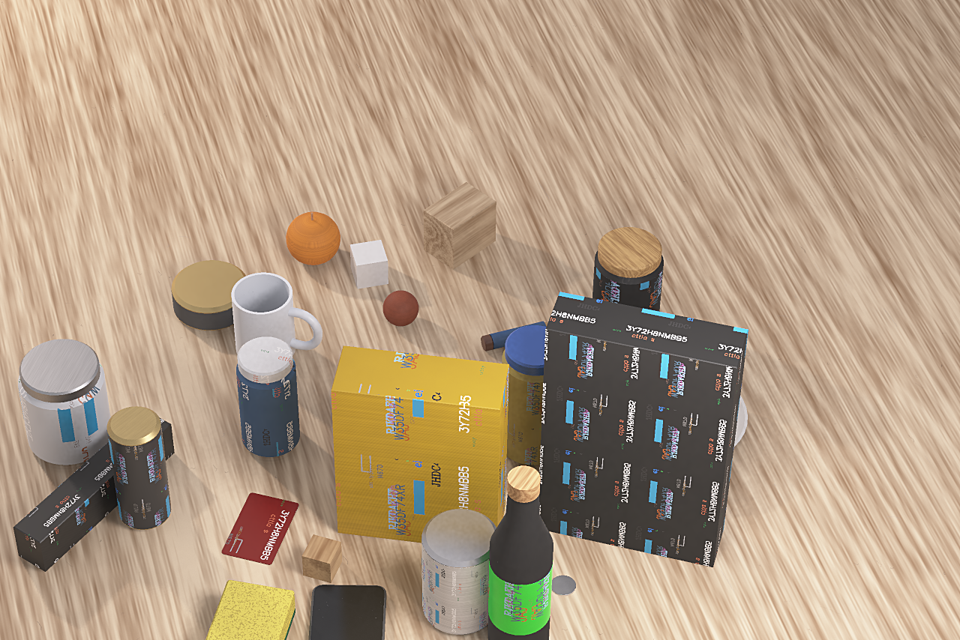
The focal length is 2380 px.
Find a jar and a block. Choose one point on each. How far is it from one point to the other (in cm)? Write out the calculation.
Jar: at (629, 268), depth ≈ 253.1 cm
Block: at (322, 558), depth ≈ 235.2 cm
Gap across the image ≈ 42.9 cm
Depth gap = 253.1 - 235.2 = 17.9 cm
Distance = √(gap across the image² + depth gap²) = √(42.9² + 17.9²) = 46.5 cm
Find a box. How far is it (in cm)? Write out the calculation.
Location: (416, 440)
Edge pixels: (334, 442), (506, 447)
Apparent size = √((506 - 334)² + (447 - 442)²) = 172 px
Physical size ≈ 16.9 cm
Depth = focal length × physical size / apparent size = 2380 × 16.9 / 172 = 233.8 cm
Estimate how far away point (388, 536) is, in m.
2.41
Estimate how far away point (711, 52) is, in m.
2.99
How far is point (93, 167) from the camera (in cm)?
282.0
